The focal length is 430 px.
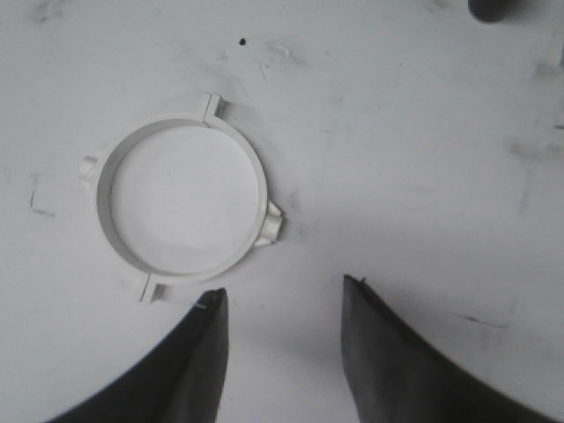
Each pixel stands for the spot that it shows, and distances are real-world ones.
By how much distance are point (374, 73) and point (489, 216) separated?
0.129 meters

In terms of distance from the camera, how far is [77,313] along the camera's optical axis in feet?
1.022

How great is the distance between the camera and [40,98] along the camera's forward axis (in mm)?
321

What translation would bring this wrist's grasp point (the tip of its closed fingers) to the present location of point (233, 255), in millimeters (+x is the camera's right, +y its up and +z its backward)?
(-35, -6, -189)

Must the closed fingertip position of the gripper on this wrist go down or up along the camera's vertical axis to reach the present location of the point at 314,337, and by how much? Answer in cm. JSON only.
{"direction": "down", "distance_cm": 6.3}

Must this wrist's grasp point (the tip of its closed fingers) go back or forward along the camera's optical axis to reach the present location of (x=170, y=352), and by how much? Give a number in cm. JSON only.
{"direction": "back", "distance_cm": 3.5}

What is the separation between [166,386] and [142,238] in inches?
9.92

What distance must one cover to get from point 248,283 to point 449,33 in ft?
0.751

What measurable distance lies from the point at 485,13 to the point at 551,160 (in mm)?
113

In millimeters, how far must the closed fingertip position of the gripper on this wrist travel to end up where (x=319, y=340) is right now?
202

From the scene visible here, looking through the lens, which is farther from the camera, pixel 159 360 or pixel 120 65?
pixel 120 65

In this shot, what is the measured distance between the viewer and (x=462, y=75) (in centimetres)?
31.1

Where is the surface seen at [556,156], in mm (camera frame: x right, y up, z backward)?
(194, 31, -307)

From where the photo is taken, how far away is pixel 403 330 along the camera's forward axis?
88mm

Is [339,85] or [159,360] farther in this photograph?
[339,85]

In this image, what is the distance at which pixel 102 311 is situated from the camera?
31.1cm

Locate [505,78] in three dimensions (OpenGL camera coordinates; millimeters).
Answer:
(160, 87, -310)

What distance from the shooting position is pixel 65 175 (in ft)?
1.041

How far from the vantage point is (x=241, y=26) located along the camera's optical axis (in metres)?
0.318

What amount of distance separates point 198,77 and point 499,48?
0.708 feet

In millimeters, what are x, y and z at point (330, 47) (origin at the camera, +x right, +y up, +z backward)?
(37, 112, -316)

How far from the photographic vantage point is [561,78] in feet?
1.013

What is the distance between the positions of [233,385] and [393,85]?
0.241 m

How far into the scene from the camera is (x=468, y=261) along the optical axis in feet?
1.000
